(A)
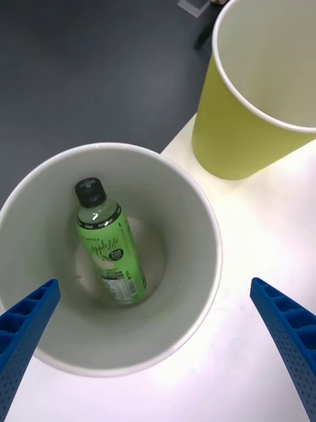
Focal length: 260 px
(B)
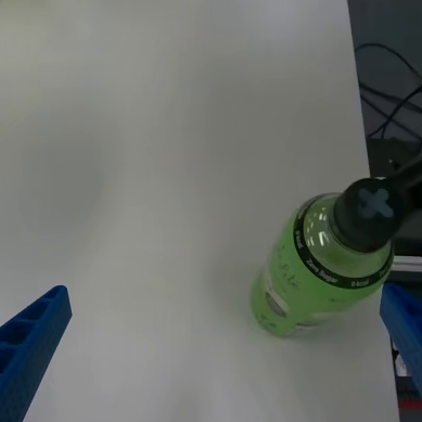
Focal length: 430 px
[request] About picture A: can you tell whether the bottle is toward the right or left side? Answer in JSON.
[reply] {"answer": "left"}
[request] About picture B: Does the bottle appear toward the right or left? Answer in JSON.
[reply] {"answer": "right"}
